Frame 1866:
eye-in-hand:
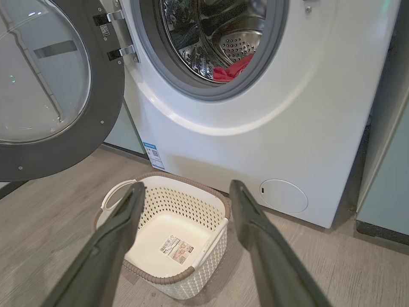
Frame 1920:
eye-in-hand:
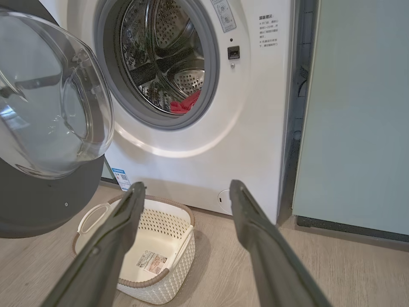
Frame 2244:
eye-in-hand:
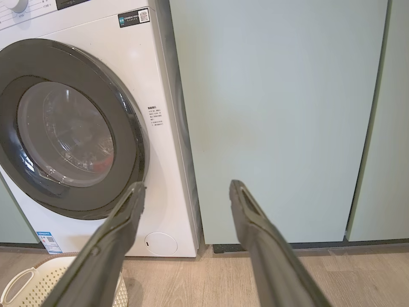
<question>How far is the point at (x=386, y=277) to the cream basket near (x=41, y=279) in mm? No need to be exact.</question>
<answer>1000 millimeters</answer>
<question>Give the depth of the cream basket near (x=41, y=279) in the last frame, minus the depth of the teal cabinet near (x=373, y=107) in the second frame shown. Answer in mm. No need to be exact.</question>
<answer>197 millimeters</answer>
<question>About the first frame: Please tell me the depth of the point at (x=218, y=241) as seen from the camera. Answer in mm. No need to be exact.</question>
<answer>378 millimeters</answer>
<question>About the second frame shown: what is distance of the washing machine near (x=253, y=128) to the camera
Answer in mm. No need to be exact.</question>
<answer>452 millimeters</answer>
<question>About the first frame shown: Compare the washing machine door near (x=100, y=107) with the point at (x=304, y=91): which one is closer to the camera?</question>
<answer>the point at (x=304, y=91)</answer>
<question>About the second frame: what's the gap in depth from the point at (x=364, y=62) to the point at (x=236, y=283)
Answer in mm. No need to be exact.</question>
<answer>174 millimeters</answer>
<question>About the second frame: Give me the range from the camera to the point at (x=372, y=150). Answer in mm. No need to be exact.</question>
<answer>401 millimeters</answer>
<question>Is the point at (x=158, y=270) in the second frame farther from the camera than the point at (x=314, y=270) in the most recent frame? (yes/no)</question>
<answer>no</answer>
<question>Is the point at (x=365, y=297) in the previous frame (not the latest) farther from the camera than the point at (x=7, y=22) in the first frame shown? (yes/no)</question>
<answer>yes</answer>
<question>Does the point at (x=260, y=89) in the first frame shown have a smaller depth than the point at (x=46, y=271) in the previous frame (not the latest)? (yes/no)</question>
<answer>yes</answer>
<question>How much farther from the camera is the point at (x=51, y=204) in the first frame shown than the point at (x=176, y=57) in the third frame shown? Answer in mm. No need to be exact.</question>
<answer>314 millimeters</answer>
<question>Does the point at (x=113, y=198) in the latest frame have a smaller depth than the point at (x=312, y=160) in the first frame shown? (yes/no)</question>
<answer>no</answer>
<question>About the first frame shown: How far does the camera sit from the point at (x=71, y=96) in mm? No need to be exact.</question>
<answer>446 millimeters</answer>
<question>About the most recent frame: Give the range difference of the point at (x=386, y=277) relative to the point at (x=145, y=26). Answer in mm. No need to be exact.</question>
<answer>182 millimeters</answer>
